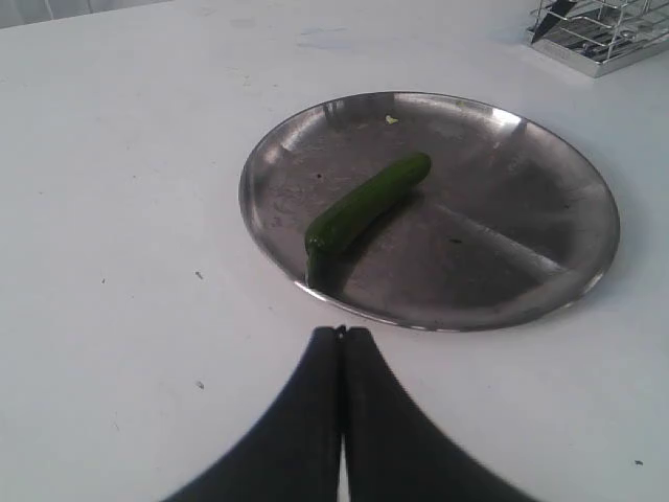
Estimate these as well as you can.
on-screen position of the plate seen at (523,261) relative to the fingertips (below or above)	above
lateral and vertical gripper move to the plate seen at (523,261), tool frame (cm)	right 11; down 6
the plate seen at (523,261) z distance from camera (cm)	31
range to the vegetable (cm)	31
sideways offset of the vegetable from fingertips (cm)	right 2
